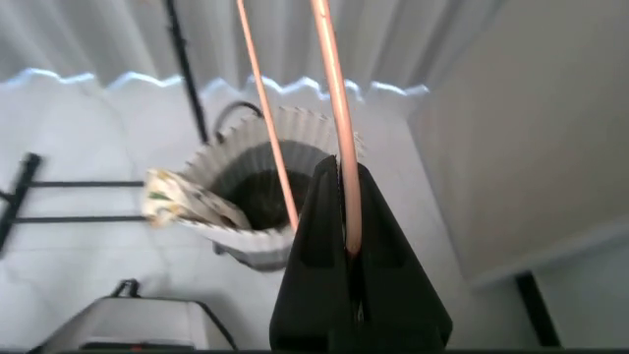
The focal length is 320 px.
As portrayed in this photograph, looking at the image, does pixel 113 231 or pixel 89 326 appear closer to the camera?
pixel 89 326

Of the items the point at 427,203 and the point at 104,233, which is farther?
the point at 427,203

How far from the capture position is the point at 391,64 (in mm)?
1495

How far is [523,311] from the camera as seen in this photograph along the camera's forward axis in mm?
1151

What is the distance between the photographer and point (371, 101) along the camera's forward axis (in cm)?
155.7

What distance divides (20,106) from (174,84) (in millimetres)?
619

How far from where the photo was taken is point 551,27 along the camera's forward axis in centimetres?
87.0

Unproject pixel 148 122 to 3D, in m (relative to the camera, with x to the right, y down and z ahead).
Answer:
(-0.702, -0.236, 1.360)

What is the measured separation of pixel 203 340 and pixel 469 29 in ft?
4.746

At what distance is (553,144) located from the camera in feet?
2.797

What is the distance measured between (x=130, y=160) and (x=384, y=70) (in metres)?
1.198

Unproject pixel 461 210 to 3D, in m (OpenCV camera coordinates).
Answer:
(0.570, 0.129, 1.204)

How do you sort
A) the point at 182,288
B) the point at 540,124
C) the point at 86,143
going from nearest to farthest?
1. the point at 540,124
2. the point at 182,288
3. the point at 86,143

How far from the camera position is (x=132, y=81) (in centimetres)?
144.4

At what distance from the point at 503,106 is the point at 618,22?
0.345 metres

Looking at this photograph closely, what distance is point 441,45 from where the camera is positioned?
1.388m

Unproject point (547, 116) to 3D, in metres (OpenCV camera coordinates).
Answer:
(0.657, -0.168, 0.872)

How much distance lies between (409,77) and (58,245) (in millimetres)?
1590

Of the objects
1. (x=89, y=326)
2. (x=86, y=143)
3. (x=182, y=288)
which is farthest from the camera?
(x=86, y=143)

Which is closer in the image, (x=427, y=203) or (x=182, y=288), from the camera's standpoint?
(x=182, y=288)

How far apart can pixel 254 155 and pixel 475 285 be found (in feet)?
2.922

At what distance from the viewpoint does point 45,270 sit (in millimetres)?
1021

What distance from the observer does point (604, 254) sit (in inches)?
34.38
